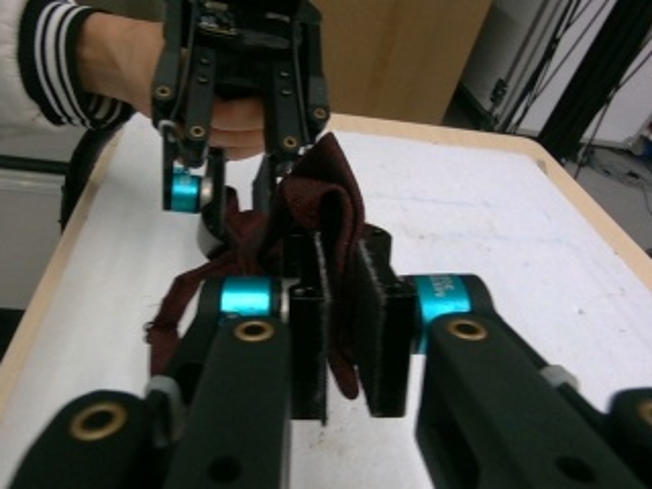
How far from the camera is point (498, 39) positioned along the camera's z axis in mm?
2189

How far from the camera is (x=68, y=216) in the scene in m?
0.38

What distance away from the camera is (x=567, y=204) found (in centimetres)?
53.3

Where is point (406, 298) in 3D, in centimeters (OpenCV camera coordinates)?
(1.4, 1.0, 8.0)

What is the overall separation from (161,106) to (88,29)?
130mm

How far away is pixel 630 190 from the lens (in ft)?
7.38

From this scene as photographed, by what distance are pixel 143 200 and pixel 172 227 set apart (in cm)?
4.4

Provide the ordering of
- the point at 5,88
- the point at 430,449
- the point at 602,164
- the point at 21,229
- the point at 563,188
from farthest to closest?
the point at 602,164 > the point at 21,229 > the point at 563,188 > the point at 5,88 > the point at 430,449

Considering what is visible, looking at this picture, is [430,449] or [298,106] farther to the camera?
[298,106]

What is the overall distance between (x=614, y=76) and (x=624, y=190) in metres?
1.25

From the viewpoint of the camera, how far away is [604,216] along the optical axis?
0.57 m

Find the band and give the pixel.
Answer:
[331,200]

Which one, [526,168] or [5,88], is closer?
[5,88]

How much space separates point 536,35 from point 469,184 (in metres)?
1.81

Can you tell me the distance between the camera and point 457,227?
44.9 cm

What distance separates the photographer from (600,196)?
2.13 meters

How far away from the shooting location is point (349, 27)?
175.9 centimetres

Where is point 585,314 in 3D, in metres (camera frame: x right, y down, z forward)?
(0.217, 0.059, 0.390)
